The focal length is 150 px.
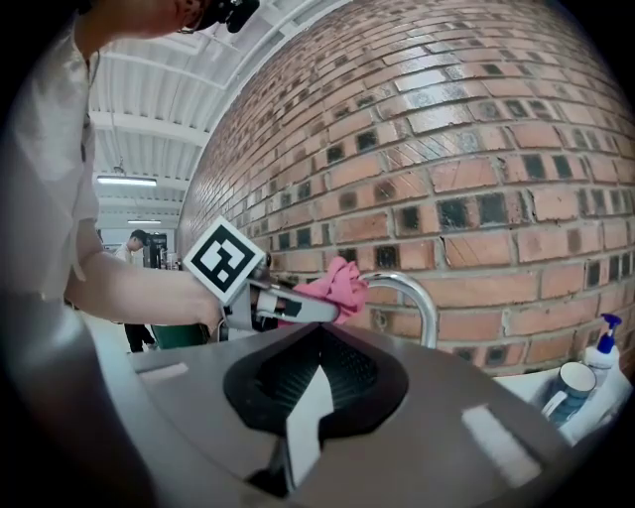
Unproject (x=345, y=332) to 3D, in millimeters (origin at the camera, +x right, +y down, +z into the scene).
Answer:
(18, 52, 88)

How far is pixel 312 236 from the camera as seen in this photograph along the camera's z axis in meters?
0.358

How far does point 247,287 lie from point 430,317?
209mm

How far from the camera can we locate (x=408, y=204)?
0.227 meters

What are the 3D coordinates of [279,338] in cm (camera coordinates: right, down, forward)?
(-2.3, 5.1, 7.9)

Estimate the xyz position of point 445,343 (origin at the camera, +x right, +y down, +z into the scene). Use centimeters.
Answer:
(22.0, 15.9, 18.6)

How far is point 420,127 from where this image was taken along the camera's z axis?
0.194 metres

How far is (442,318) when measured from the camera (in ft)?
0.639

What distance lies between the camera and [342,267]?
0.649 feet

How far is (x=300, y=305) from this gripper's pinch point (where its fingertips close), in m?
0.062

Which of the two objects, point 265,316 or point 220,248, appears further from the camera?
point 265,316

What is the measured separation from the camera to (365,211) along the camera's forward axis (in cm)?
27.5

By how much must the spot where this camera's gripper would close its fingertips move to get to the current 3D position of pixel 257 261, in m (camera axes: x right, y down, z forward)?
(-0.053, -0.043, 0.036)

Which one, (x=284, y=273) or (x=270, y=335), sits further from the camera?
(x=284, y=273)

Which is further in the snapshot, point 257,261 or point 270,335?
point 257,261

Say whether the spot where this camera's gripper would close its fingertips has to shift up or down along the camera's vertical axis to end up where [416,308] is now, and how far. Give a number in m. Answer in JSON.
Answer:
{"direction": "down", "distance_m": 0.045}

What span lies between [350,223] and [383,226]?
66mm

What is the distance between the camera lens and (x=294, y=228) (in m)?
0.396

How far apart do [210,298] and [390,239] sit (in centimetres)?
27.7

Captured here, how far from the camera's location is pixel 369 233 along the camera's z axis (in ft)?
0.894

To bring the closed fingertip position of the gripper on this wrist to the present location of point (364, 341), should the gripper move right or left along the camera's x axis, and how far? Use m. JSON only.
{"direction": "right", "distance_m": 0.034}

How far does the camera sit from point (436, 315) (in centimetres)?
14.6

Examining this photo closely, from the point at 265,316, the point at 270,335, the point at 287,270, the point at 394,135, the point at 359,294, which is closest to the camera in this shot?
the point at 270,335

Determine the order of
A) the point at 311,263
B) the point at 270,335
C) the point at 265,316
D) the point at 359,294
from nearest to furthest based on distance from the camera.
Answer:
the point at 270,335 < the point at 265,316 < the point at 359,294 < the point at 311,263

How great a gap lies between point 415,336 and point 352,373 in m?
0.234

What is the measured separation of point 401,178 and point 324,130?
0.239m

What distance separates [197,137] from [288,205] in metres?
2.460
